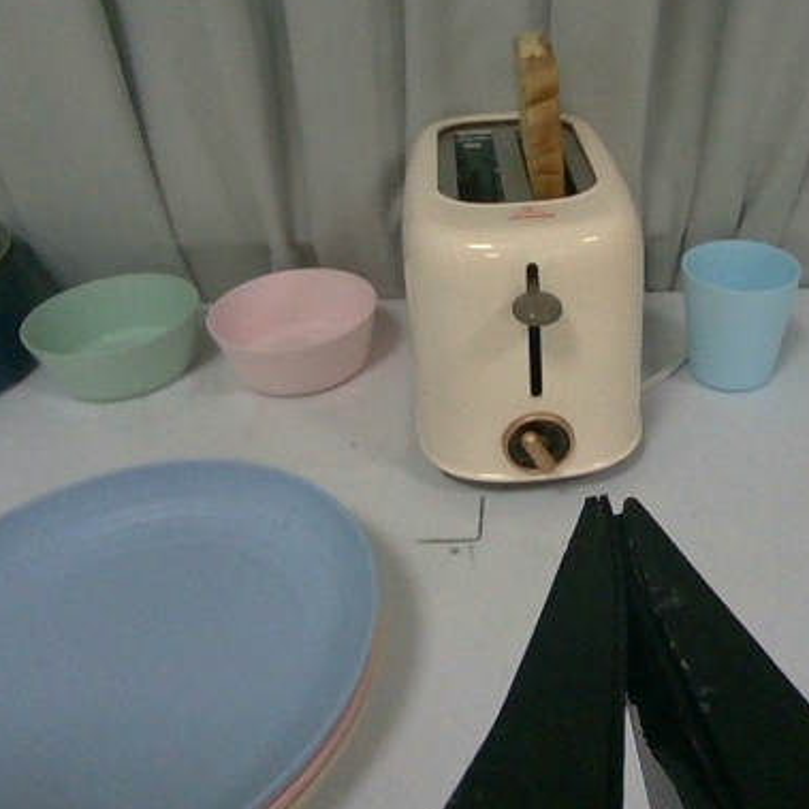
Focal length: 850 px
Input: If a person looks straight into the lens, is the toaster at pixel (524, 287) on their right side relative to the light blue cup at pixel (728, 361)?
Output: yes
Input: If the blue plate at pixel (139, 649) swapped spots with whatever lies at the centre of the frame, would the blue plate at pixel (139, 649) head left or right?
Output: right
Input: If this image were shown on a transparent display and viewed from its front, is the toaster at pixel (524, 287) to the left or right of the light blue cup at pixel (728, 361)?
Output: left
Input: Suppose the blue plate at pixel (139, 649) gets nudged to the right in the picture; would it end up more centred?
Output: yes
